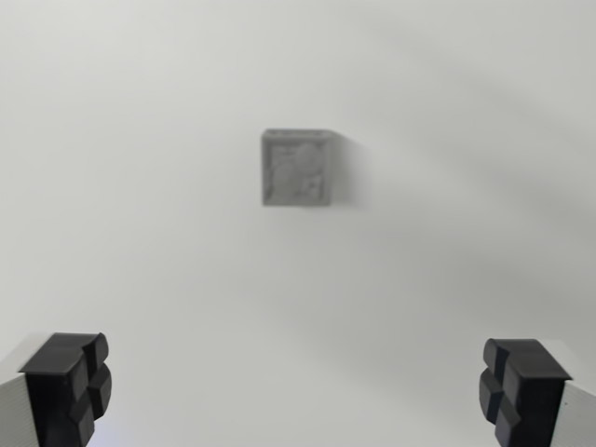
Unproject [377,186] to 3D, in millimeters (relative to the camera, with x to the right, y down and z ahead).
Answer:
(63, -33, 410)

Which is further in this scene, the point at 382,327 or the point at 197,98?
the point at 382,327

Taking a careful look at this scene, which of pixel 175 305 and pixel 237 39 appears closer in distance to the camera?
pixel 237 39

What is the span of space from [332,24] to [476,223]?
209 mm

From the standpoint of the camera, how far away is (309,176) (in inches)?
14.10

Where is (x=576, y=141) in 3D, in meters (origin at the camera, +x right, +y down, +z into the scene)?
(0.228, -0.071, 0.399)

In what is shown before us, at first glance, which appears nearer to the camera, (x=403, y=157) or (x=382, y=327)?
(x=403, y=157)

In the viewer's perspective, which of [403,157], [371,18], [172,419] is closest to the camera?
[371,18]

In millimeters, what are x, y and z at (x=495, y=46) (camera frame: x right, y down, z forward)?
(152, -143, 379)

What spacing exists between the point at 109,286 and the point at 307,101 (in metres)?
0.243

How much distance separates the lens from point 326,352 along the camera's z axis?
0.451 meters

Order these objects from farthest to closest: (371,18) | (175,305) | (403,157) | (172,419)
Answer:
(172,419) > (175,305) > (403,157) > (371,18)

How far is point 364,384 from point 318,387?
0.045 metres

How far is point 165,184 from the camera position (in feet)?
1.340

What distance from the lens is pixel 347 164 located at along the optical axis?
0.404 m

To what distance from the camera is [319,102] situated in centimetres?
39.1

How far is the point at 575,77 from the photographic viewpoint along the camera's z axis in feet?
1.265

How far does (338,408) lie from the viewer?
0.467 metres

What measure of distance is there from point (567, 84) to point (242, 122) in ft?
0.878

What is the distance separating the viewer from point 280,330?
0.445 metres

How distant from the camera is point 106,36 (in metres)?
0.376

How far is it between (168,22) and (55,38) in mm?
91

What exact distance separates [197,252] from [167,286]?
0.144 feet
